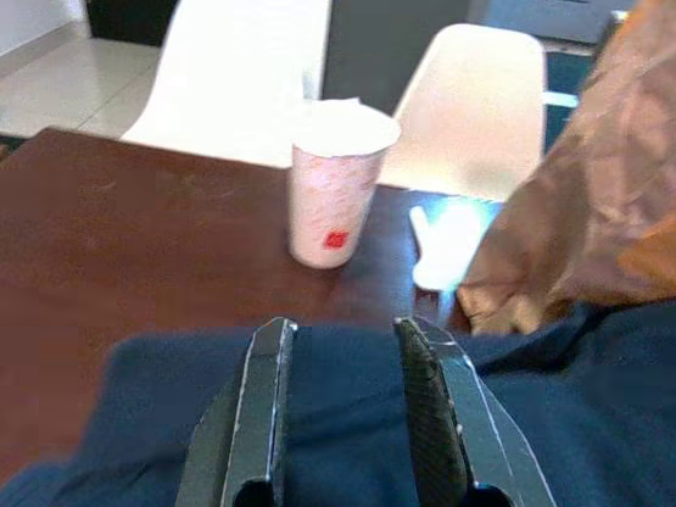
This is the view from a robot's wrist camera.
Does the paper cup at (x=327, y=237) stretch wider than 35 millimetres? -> Yes
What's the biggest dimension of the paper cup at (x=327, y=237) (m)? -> 0.131 metres
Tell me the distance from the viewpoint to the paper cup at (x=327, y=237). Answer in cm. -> 38.0 centimetres
